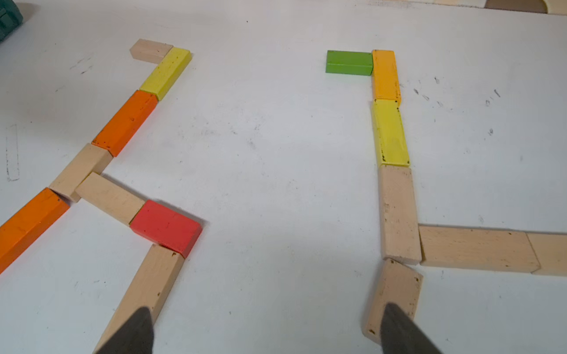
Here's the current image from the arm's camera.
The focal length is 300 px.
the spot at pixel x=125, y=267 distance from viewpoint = 10.6 inches.
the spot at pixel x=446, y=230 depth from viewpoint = 11.3 inches.
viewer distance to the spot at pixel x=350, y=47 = 18.0 inches.
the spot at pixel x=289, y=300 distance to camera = 10.2 inches.
